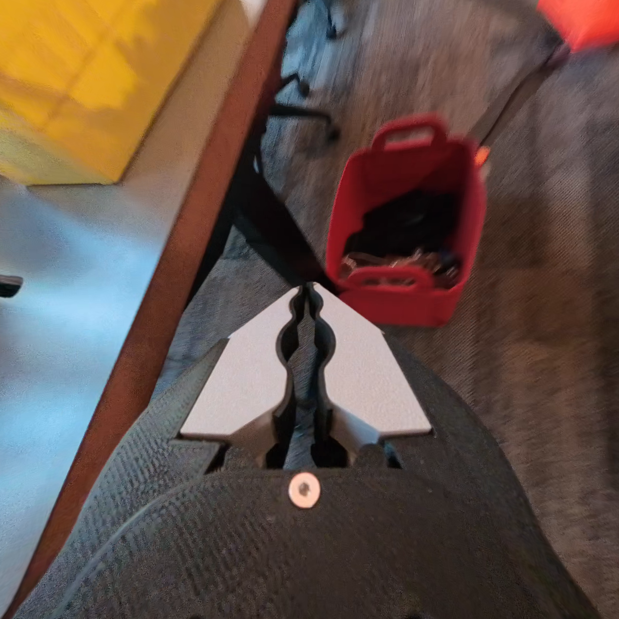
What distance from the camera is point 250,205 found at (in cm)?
34.7

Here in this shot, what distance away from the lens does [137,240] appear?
7.33 inches

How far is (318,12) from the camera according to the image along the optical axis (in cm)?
149.4

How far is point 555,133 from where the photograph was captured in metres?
0.818

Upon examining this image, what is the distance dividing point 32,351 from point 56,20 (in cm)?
21.7

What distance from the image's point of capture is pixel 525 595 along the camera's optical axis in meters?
0.038

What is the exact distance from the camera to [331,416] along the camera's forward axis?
0.071 meters

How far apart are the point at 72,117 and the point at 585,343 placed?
97.9 cm

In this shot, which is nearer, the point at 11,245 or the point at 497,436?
the point at 11,245

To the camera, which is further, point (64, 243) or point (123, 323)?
point (64, 243)

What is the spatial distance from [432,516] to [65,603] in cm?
5.9

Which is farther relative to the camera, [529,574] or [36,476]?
[36,476]

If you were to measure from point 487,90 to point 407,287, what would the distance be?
95.4cm

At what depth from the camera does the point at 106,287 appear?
0.591 ft

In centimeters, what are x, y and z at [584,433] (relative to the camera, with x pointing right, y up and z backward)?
(62.0, -28.0, -58.4)

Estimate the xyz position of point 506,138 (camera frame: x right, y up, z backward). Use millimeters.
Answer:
(659, 572, -870)

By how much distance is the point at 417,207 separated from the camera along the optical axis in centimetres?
77.3

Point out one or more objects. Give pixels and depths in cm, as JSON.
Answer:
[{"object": "black table leg", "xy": [268, 228], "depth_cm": 39.6}, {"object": "yellow box", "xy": [67, 83], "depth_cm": 17.6}, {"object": "carpet", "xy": [519, 335], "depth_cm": 68.5}]
